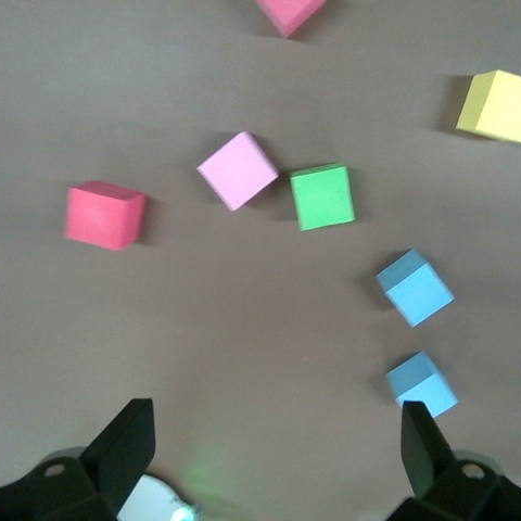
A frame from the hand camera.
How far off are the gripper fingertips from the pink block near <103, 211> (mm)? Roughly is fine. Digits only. 391
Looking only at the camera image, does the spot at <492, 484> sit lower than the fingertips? yes
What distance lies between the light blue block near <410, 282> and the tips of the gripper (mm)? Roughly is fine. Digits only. 368
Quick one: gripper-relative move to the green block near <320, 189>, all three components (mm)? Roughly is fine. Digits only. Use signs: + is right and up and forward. [28, 119, 312]
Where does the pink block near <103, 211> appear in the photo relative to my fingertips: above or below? above
